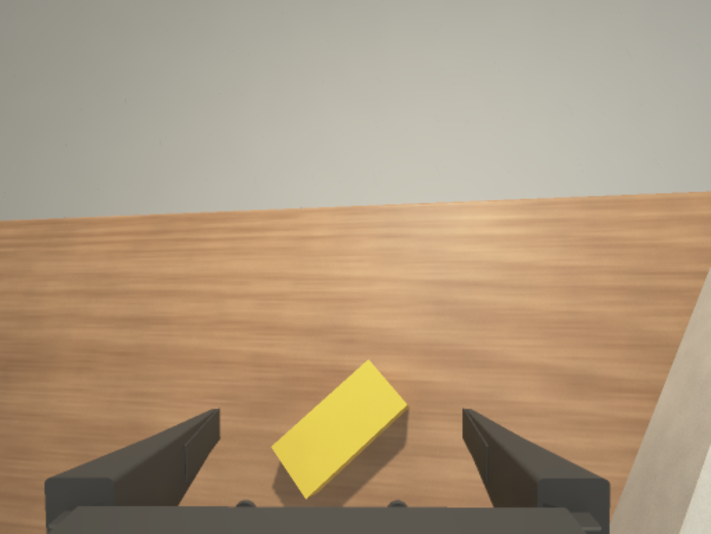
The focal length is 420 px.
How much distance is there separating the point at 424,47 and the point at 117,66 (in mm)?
1149

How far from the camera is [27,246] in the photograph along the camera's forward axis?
1.017 ft

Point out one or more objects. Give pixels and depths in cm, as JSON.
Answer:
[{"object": "block", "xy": [339, 429], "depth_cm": 20.5}]

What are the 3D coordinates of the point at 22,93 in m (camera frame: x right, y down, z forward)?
(-1.288, -0.670, 1.615)

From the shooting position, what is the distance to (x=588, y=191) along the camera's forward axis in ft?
3.532

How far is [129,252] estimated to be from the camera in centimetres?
29.2

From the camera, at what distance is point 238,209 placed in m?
1.243

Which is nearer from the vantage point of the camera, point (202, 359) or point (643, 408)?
point (643, 408)

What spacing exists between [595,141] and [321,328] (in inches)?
45.83

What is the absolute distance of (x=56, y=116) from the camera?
1.535m

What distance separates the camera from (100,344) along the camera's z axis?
270 mm

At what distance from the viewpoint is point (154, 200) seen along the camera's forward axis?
1309 millimetres

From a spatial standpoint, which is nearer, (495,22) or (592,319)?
(592,319)

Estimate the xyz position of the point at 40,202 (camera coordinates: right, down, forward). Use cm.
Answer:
(-104.9, -21.5, 139.0)

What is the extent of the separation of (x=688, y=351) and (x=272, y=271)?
8.91 inches

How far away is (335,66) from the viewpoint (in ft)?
4.555

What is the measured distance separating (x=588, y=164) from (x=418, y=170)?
0.444 meters

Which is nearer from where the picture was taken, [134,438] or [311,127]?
[134,438]
